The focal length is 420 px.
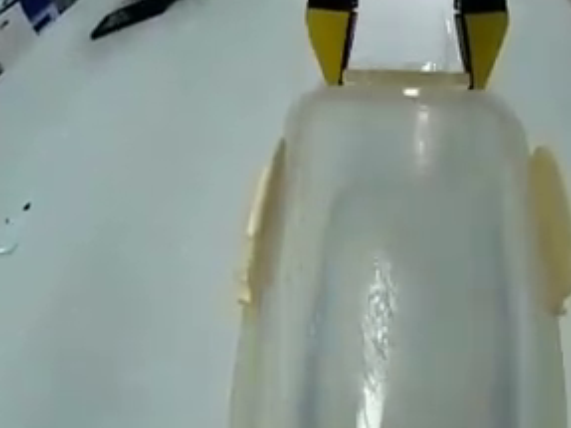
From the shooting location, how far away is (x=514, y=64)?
0.35 meters

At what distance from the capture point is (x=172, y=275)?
284 millimetres

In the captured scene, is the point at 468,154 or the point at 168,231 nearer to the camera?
the point at 468,154

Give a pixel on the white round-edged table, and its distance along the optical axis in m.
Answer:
(46, 309), 0.307 m

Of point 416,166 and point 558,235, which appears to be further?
point 416,166

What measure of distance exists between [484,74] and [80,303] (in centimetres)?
30.8

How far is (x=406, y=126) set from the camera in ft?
0.67

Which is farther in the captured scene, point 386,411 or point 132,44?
point 132,44

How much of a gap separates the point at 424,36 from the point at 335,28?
0.27m

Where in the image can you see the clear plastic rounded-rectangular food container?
[400, 299]

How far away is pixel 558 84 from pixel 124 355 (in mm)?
417

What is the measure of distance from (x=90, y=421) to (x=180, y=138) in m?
0.25

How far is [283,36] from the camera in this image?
0.46m

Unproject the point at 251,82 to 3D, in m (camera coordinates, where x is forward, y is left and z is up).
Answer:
(0.407, 0.039, 0.131)

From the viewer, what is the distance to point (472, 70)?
180 mm

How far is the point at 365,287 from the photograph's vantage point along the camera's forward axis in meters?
0.20

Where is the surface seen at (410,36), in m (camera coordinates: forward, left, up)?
(0.404, -0.118, 0.191)

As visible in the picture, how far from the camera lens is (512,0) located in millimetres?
437

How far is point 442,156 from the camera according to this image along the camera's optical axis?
195mm
